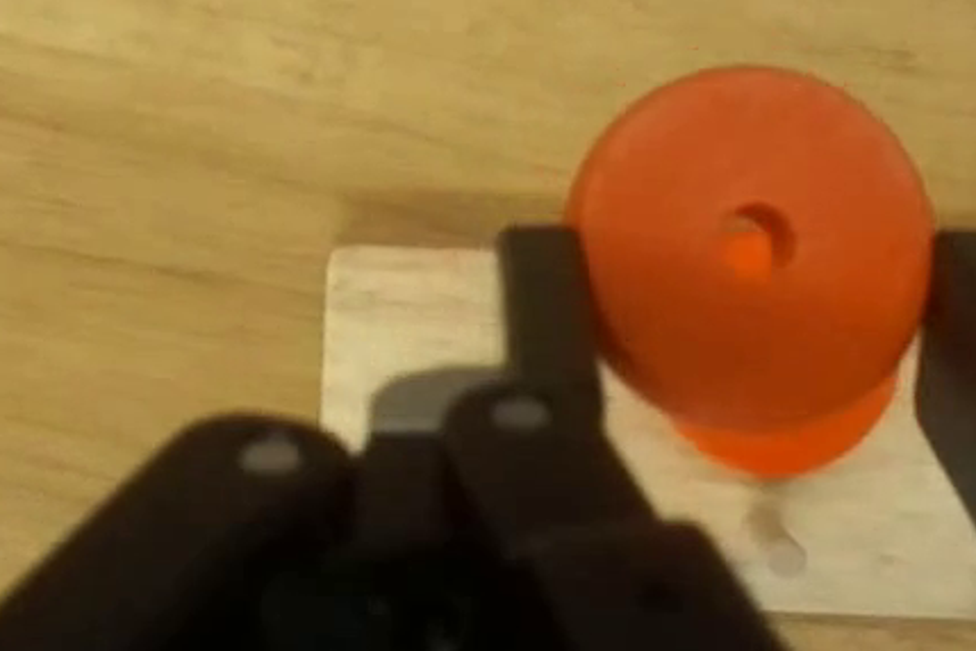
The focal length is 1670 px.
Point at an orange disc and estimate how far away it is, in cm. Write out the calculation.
Position in the image: (751, 201)
Edges: (604, 135), (895, 368)
Span in the image = sqrt((895 - 604)**2 + (368 - 135)**2) = 373 px
Physical span ~ 3.8 cm
Depth = focal length * physical span / span in the image = 1670 * 3.8 / 373 = 17.0 cm
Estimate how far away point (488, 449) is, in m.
0.12
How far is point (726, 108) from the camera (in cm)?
17.4
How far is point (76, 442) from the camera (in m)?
0.26
